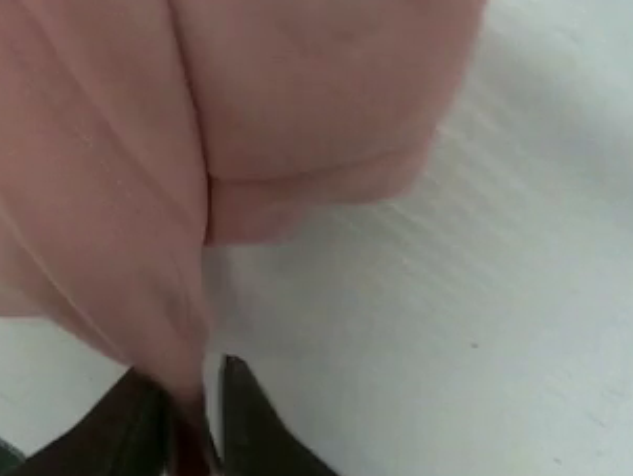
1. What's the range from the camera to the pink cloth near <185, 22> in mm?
~140 mm.
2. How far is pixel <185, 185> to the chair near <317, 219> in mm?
No chair visible.
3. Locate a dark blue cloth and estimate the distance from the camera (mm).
Not in the image.
